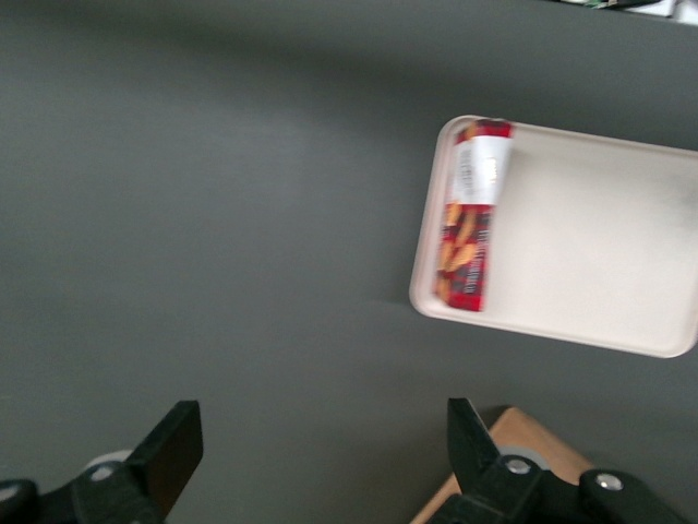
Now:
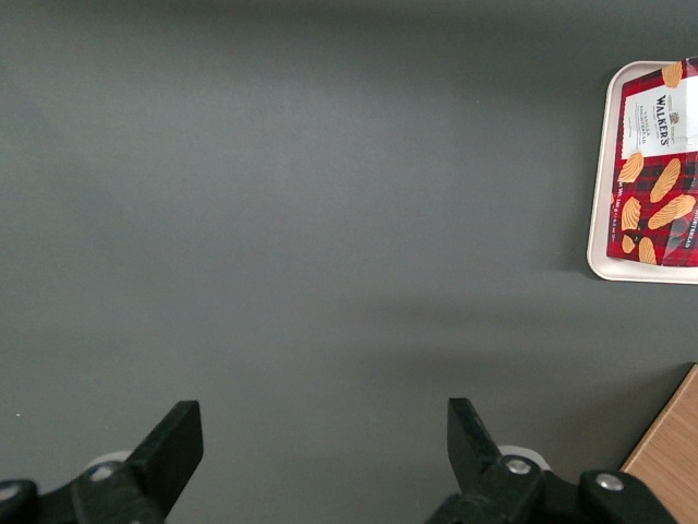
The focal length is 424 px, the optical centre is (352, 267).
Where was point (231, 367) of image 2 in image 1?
[74, 352]
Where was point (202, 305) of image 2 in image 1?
[53, 289]
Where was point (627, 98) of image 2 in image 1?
[454, 147]
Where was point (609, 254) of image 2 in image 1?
[431, 292]
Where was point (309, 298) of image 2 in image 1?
[152, 296]
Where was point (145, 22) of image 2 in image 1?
[23, 18]
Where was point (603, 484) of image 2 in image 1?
on the gripper
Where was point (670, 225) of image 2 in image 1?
[458, 270]
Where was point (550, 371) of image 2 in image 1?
[371, 397]
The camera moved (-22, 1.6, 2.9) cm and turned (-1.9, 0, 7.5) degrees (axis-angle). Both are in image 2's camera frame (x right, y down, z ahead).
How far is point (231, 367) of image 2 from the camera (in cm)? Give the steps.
Same point in image 1: (74, 352)
Lens distortion: small
Without the rotation = (74, 352) rotated by (1.9, 0, -7.5) degrees = (89, 373)
Shift in x = 89 − 231 = -142 px
Pixels from centre = 89 − 352 = -263 px
Depth = (focal length × move right − pixels from centre × move ahead) ÷ shift = (424 × (-22) − (-263) × 2.9) ÷ (-142) = (-9328 − (-762.7)) ÷ (-142) = -8565.3 ÷ (-142) = 60.3 cm
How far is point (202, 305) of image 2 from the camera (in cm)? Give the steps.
Same point in image 1: (53, 289)
Lens distortion: small
Without the rotation = (53, 289) rotated by (1.9, 0, -7.5) degrees = (58, 314)
Shift in x = 58 − 202 = -144 px
Pixels from centre = 58 − 352 = -294 px
Depth = (focal length × move right − pixels from centre × move ahead) ÷ shift = (424 × (-22) − (-294) × 2.9) ÷ (-144) = (-9328 − (-852.6)) ÷ (-144) = -8475.4 ÷ (-144) = 58.9 cm
